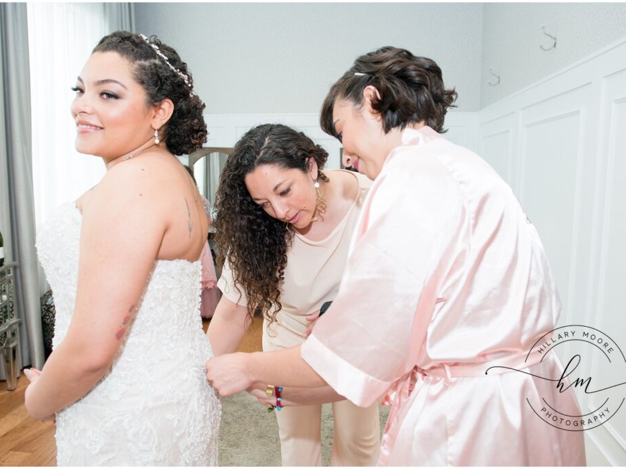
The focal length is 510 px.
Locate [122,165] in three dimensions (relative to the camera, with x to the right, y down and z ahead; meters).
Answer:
(-0.36, -0.13, 0.97)

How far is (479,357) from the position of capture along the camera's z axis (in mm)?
924

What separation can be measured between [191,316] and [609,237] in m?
1.97

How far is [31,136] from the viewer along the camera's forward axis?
3.76 metres

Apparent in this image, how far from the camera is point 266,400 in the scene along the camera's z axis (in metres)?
1.32

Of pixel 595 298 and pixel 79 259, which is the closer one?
pixel 79 259

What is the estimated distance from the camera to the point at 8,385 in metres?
3.18

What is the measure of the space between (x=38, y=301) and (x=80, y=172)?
1364 millimetres

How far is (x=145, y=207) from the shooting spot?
0.92m

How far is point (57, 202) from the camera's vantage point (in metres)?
4.19

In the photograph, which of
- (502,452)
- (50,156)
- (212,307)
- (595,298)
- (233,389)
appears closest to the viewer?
(502,452)

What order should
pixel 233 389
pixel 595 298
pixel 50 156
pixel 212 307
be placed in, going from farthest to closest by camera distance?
1. pixel 212 307
2. pixel 50 156
3. pixel 595 298
4. pixel 233 389

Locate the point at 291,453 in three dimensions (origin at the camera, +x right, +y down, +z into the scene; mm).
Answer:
(-77, 773, 1793)

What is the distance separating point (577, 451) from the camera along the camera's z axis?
101 centimetres

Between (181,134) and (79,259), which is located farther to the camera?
(181,134)

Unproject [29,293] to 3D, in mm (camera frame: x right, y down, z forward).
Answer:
(-1960, 409, 3516)

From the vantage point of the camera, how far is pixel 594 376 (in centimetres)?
239

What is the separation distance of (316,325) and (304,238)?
78 centimetres

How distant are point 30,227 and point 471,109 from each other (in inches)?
157

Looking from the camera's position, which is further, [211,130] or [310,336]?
[211,130]

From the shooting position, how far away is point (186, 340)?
110cm

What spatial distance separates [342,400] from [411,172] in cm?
109

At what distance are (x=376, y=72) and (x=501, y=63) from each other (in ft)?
11.4
